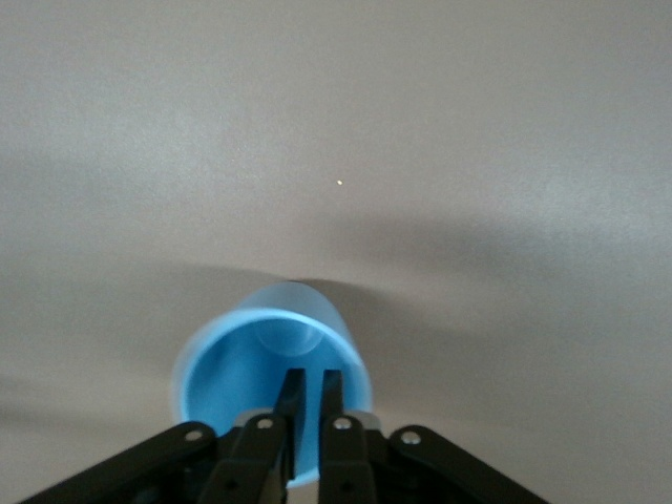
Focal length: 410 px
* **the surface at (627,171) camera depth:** 25.6 centimetres
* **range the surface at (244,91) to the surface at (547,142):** 19.0 centimetres
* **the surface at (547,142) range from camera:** 25.2 centimetres
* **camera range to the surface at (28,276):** 26.0 centimetres
